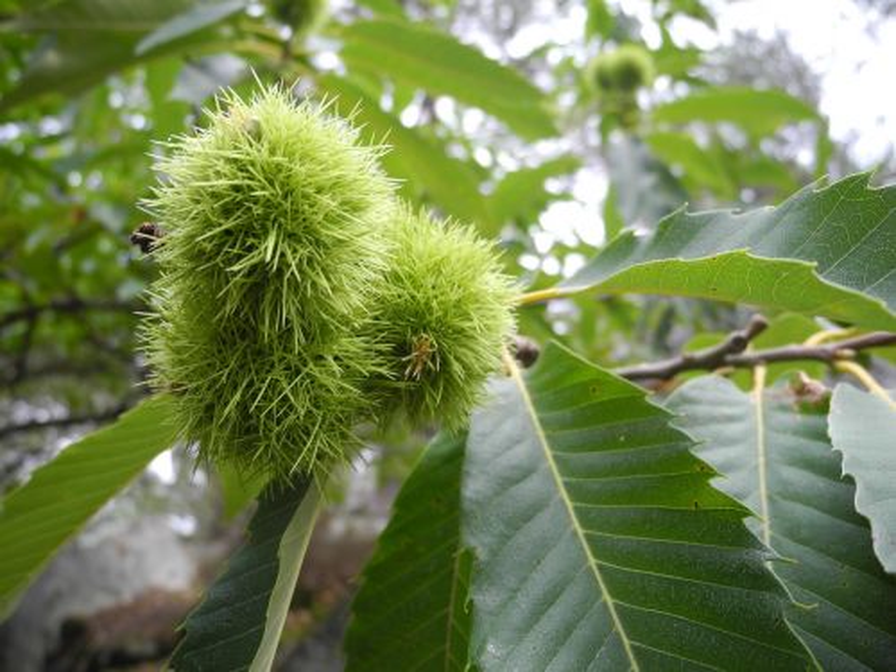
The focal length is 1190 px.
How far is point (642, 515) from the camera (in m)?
0.273
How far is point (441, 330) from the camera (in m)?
0.288
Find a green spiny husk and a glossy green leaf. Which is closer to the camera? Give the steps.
Green spiny husk: at (269, 282), depth ≈ 26.4 cm
Glossy green leaf: at (447, 70), depth ≈ 46.0 cm
Depths: 26.4 < 46.0
Answer: green spiny husk
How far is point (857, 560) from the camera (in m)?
0.276
